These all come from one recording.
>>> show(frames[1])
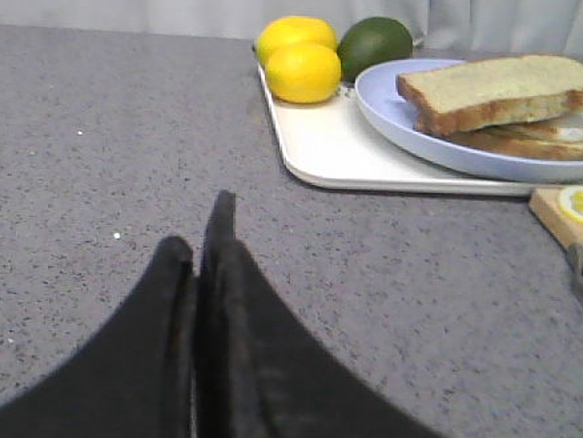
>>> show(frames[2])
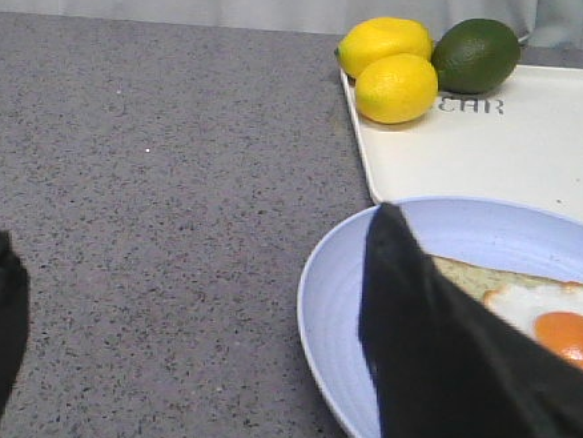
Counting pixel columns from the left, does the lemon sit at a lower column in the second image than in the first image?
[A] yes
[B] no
B
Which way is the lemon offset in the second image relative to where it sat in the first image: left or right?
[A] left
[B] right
B
